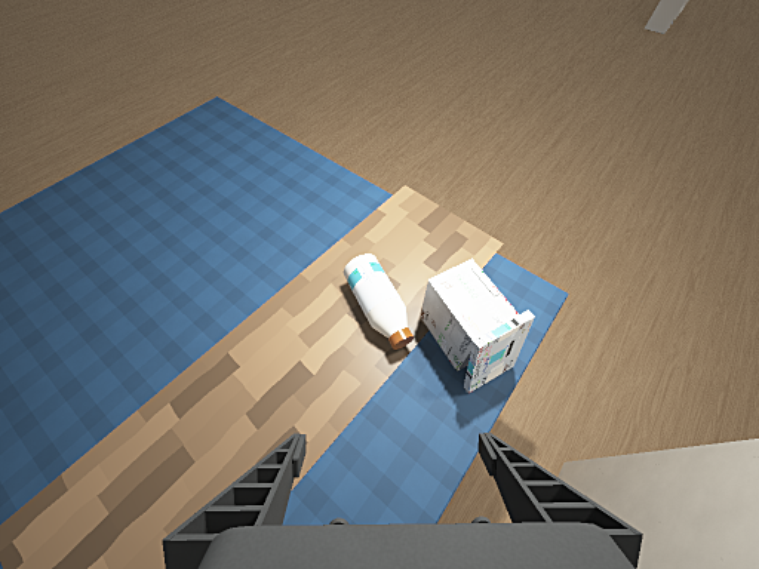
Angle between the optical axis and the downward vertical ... 31 deg
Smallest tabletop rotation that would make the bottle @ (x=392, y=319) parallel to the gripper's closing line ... 64 deg
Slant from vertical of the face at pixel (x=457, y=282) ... 90 deg
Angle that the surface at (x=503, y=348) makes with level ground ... 78 deg
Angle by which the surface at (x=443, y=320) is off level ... 90 deg
